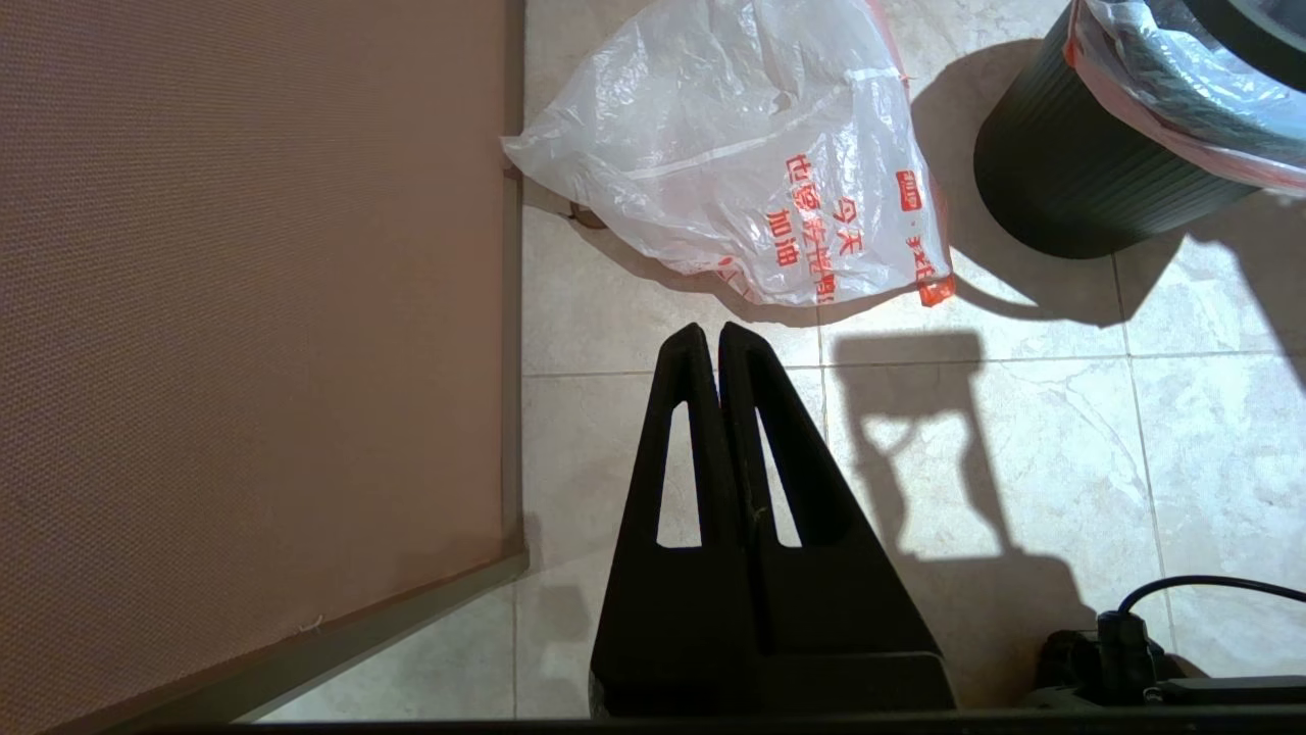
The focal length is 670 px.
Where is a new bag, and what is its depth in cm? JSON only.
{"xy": [745, 164], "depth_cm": 60.3}
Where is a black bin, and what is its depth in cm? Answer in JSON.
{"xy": [1071, 184], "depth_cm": 57.0}
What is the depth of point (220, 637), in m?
0.28
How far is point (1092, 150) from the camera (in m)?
0.52
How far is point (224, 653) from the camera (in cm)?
28.4
